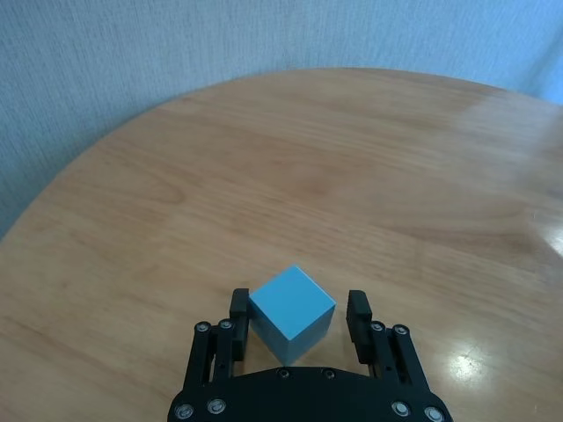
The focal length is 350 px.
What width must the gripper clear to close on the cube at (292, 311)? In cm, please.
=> About 4.0 centimetres.
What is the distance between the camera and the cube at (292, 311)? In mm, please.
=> About 159 millimetres.
